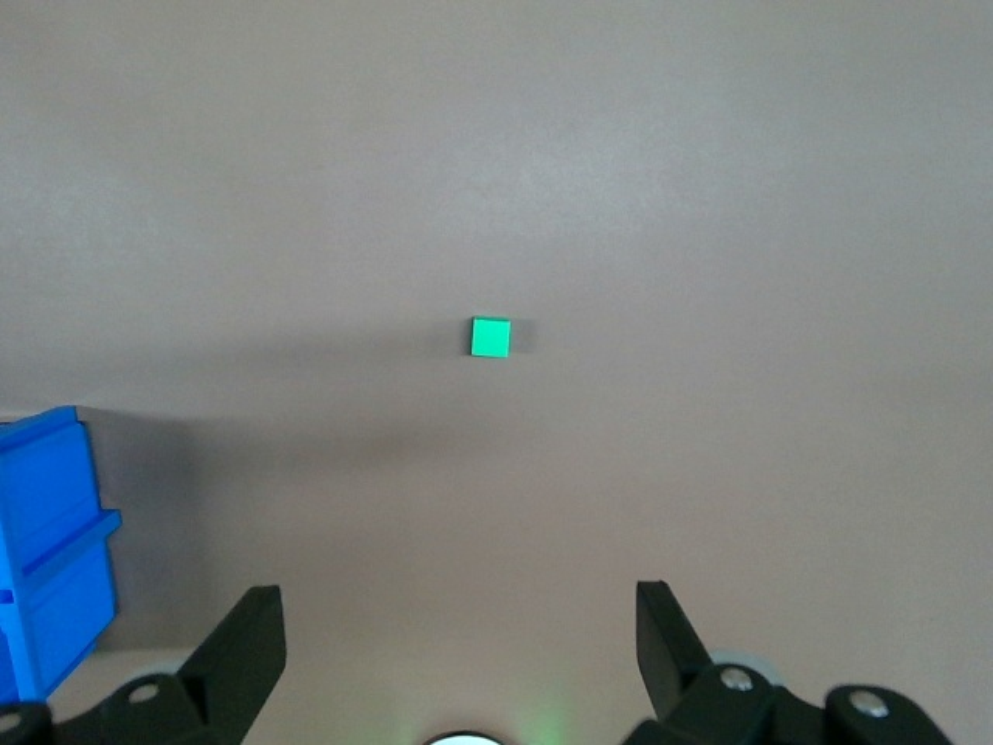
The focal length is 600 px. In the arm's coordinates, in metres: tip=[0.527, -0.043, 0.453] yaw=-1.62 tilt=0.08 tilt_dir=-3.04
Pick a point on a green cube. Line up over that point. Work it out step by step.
Green cube: pixel (491, 332)
Going straight down, the gripper lands at: (479, 352)
Error right in the image ≈ 0.011 m
Error up in the image ≈ 0.020 m
Image right, in the arm's axes = (cos(yaw), sin(yaw)) = (cos(-1.62), sin(-1.62)) = (-0.049, -0.999)
Image up, in the arm's axes = (-sin(yaw), cos(yaw)) = (0.999, -0.049)
Move = error right × image right + error up × image up = 0.011 × (-0.049, -0.999) + 0.020 × (0.999, -0.049) = (0.019, -0.012) m
Goal = tip + move = (0.527, -0.043) + (0.019, -0.012) = (0.546, -0.055) m
Distance to move = √(0.019² + (-0.012)²) = 0.022 m
Lined up already (within 0.02 m)? 0.022 ≥ 0.02, so no
